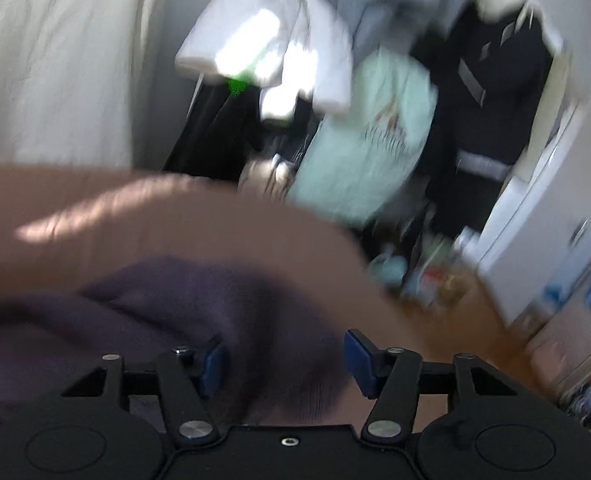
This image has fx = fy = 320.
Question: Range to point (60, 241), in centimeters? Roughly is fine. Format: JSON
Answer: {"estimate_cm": 34}

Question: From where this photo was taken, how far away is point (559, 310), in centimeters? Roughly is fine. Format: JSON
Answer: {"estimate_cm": 156}

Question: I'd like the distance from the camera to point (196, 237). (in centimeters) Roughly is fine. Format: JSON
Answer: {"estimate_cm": 46}

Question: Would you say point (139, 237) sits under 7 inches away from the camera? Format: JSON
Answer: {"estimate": false}

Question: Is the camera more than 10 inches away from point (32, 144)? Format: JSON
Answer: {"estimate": true}

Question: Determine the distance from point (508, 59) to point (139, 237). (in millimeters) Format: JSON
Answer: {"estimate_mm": 1112}

